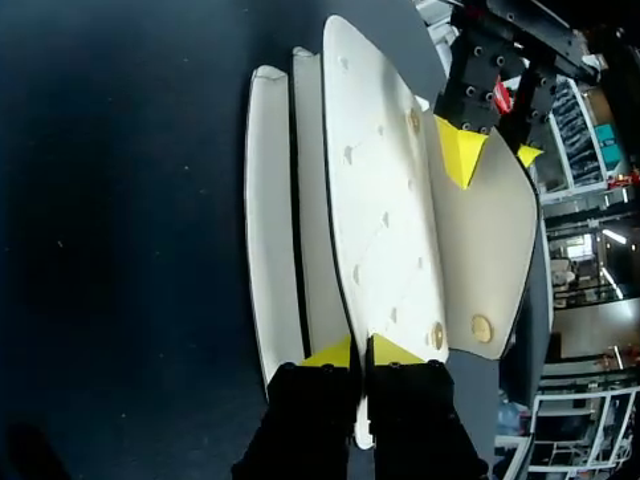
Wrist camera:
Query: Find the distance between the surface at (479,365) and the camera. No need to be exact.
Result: ~322 mm
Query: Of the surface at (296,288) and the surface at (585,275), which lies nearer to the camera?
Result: the surface at (296,288)
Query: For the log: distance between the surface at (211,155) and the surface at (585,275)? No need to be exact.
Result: ~5305 mm
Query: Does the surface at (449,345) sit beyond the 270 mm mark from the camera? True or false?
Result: false
